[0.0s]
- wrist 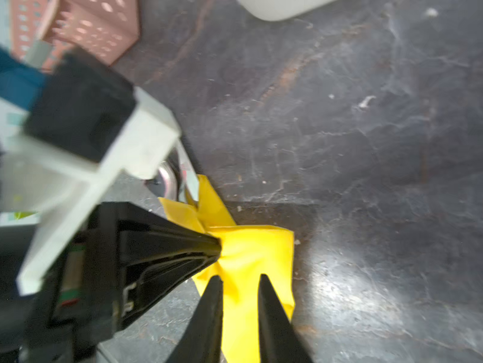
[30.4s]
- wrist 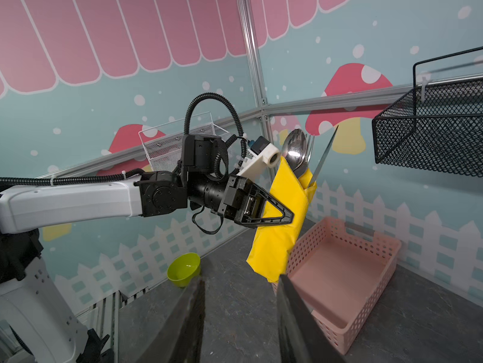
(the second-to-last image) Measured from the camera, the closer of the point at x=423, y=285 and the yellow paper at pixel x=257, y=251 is the point at x=423, y=285.
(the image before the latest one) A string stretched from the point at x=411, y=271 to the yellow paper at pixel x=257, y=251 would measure 8.9 cm.
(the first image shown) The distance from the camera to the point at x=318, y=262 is 13.9 cm.
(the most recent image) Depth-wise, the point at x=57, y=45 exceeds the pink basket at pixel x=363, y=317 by 7.8 cm.
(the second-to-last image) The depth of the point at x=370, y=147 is 11.9 cm.
